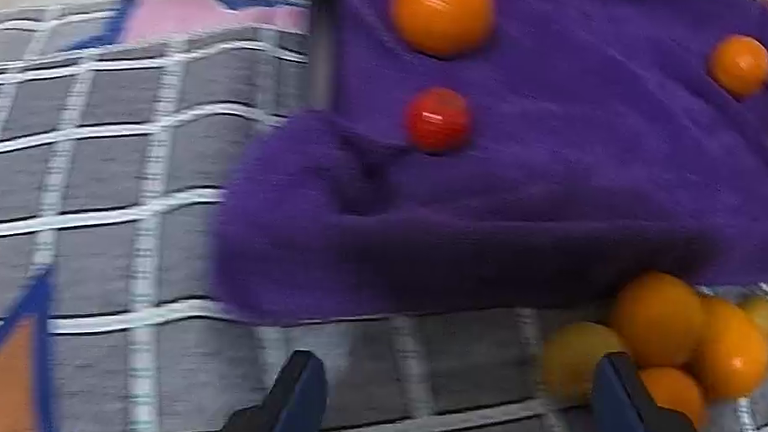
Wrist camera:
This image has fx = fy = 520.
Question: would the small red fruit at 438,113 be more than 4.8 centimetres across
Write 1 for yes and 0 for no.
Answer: 0

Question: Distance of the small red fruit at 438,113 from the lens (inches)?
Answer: I'd say 7.0 inches.

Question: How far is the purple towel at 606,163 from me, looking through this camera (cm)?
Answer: 21.4 centimetres from the camera.

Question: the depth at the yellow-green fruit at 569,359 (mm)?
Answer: Looks like 149 millimetres.

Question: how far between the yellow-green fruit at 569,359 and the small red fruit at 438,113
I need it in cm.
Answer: Close to 9.4 centimetres.

